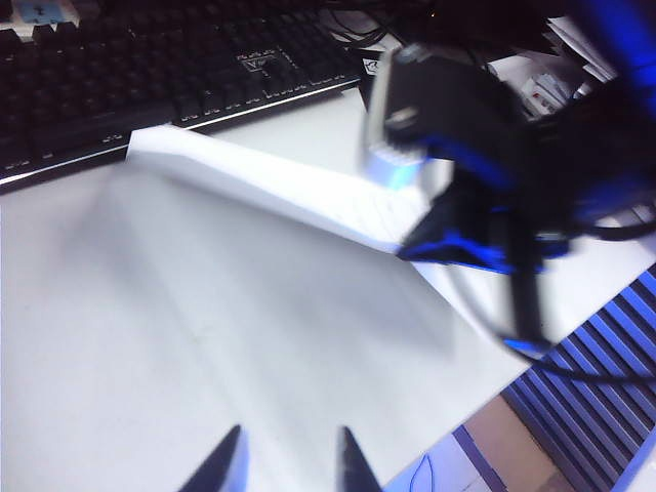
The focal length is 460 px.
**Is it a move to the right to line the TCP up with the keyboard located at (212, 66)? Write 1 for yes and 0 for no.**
0

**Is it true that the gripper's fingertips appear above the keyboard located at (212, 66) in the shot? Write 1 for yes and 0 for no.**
0

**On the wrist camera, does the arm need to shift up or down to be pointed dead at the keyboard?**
up

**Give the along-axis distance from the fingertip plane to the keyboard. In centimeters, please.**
40.8

